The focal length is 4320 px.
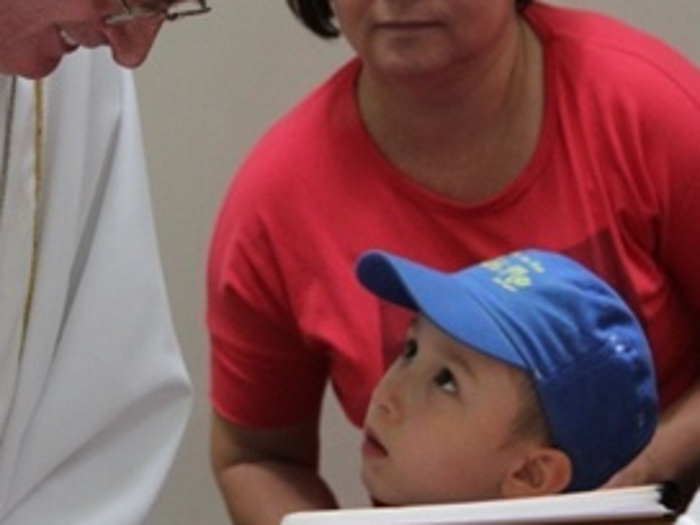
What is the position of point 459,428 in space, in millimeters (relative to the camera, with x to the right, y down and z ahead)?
(129, 195, 5084)

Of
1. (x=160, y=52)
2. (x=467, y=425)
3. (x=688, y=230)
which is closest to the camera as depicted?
(x=467, y=425)

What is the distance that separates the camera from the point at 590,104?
263 inches

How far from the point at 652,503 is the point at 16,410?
5.94 feet

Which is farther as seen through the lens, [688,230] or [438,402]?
[688,230]

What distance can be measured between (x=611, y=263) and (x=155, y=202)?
2.24 meters

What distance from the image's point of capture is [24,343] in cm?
559

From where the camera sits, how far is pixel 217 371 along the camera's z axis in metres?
6.76

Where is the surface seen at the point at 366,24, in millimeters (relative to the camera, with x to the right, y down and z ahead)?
(26, -366, 6640)

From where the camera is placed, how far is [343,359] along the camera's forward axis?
253 inches

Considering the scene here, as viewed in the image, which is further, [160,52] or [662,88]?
[160,52]

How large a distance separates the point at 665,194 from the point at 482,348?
5.08ft

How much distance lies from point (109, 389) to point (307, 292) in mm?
901

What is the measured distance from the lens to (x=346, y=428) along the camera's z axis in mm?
8425

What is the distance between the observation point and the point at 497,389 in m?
5.05

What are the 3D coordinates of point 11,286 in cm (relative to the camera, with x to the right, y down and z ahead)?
(-43, 3, 555)

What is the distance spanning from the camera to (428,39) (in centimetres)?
658

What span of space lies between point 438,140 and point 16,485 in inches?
52.6

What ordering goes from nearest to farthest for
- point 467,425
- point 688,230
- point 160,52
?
point 467,425 → point 688,230 → point 160,52

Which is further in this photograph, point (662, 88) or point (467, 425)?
point (662, 88)

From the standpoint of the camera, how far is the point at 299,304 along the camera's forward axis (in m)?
6.54

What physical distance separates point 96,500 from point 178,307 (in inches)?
118

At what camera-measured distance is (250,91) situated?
27.9ft
